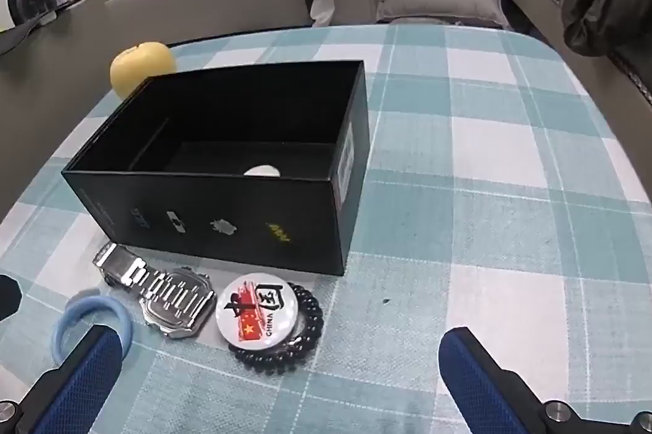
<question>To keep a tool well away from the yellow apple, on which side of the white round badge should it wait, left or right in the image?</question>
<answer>right</answer>
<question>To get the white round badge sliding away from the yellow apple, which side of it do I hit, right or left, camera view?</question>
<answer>left</answer>
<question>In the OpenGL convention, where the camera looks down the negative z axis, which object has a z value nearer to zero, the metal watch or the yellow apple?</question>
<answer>the metal watch</answer>
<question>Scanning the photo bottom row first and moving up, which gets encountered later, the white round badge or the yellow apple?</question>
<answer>the yellow apple</answer>
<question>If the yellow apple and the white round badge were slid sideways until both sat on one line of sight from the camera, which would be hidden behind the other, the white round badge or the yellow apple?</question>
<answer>the yellow apple</answer>
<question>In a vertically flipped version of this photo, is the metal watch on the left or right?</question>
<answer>left</answer>
